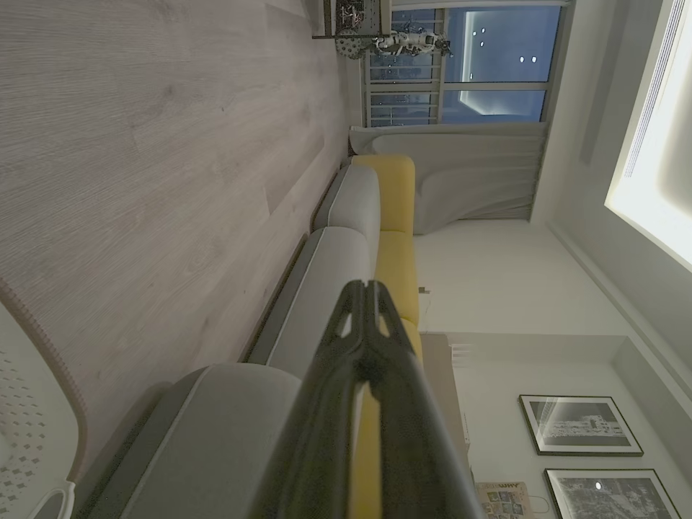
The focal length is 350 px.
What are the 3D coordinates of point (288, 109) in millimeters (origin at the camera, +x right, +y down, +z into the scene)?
(-262, -686, 1615)

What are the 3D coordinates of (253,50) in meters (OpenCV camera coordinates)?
(-0.319, -0.722, 1.209)

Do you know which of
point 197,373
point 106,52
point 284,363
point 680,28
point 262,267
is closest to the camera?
point 106,52

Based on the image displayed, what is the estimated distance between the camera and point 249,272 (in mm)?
1241

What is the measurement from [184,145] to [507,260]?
10.040ft

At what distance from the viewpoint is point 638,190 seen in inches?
109.87

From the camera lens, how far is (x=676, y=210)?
2421 millimetres

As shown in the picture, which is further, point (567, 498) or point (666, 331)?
point (666, 331)

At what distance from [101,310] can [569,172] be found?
4.22 meters

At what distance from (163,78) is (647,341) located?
3101 millimetres

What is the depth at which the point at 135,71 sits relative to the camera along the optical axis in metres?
0.68

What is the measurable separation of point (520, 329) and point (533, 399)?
0.47 m

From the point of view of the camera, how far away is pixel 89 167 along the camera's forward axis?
1.943ft

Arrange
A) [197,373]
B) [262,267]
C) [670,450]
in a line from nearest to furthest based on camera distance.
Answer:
[197,373] → [262,267] → [670,450]

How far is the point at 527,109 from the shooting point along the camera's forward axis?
3548 millimetres

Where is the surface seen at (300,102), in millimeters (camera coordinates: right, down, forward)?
(-232, -806, 1804)

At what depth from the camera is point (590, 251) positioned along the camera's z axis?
3.24m

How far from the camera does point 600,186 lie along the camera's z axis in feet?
10.30

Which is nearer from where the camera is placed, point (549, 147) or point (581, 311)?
point (581, 311)

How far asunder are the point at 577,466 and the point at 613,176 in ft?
7.71

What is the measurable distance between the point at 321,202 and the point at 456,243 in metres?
1.77

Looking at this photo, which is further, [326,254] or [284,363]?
[326,254]

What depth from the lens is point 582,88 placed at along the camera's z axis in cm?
318.4
